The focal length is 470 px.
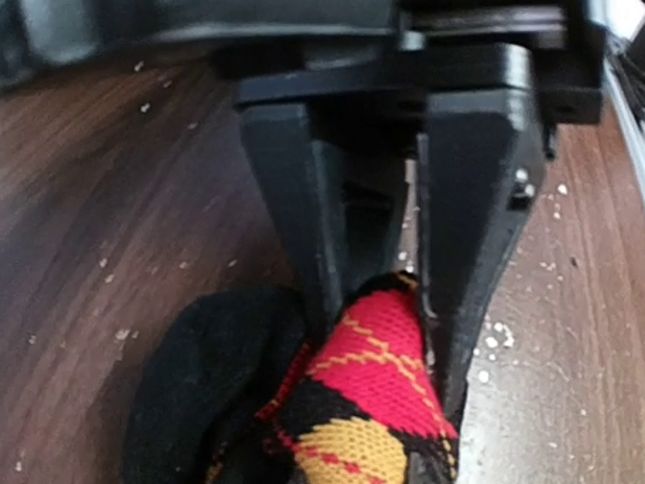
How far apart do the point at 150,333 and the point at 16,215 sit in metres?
0.073

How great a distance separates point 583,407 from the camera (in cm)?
15.1

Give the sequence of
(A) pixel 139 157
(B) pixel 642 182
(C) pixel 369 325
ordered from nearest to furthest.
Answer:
1. (C) pixel 369 325
2. (A) pixel 139 157
3. (B) pixel 642 182

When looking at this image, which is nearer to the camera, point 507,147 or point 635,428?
point 507,147

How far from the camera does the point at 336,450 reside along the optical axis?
79mm

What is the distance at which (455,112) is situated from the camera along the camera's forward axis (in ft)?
0.277

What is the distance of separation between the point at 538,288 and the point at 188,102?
176 mm

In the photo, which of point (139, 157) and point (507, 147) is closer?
point (507, 147)

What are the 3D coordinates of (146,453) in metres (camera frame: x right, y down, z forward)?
(-0.042, 0.050, 0.100)

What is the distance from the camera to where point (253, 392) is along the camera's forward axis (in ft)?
0.385

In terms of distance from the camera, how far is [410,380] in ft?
0.310

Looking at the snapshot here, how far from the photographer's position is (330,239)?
11.3cm

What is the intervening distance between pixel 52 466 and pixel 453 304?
0.114 meters

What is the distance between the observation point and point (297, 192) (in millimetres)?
110

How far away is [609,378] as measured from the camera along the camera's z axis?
16.1 centimetres

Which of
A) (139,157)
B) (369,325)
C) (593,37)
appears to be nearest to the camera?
(593,37)

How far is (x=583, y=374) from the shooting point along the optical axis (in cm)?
16.1

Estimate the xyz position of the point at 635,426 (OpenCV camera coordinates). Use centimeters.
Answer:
(12.2, 7.4, 14.9)

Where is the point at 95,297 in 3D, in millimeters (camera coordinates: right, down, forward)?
(-74, 18, 142)

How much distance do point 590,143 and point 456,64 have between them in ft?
0.802

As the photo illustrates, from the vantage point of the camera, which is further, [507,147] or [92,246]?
[92,246]

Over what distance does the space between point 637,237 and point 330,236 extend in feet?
0.666
